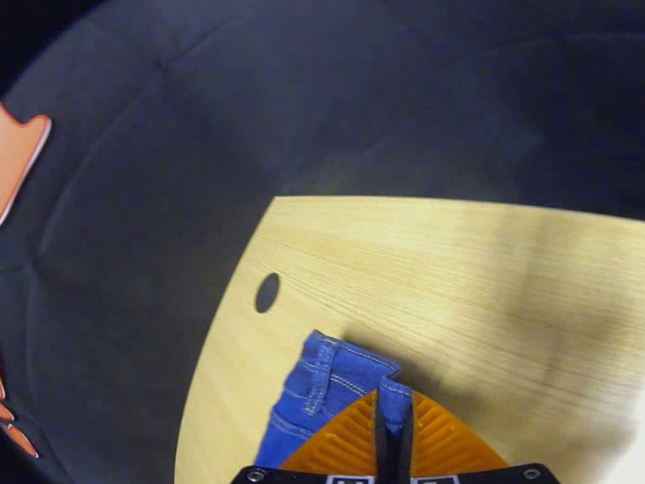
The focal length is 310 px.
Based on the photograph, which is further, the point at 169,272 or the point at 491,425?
the point at 169,272

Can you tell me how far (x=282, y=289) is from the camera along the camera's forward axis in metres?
0.33

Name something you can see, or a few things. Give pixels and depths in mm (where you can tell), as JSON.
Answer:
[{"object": "wall cloth", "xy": [369, 66]}, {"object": "jeans", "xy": [326, 385], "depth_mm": 162}]

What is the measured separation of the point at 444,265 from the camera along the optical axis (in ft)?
0.62

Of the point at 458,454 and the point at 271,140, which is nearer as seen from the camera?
the point at 458,454

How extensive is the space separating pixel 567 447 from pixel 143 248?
47.4 centimetres

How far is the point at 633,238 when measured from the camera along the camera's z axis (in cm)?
9.8

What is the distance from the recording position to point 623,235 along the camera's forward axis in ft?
0.34

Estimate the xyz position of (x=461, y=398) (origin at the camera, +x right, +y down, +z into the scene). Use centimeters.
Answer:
(7.5, 10.1, 13.4)

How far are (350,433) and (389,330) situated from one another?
0.368ft

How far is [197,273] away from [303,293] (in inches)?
8.41

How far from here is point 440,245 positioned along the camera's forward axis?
0.20 metres

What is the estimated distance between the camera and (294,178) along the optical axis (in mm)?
475

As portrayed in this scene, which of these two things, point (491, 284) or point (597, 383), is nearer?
point (597, 383)

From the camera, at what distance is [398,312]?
20.0 centimetres

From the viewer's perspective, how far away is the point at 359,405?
0.378 feet

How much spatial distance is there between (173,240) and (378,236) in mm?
292

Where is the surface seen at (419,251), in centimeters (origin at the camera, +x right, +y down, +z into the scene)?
(7.1, 0.7, 21.2)
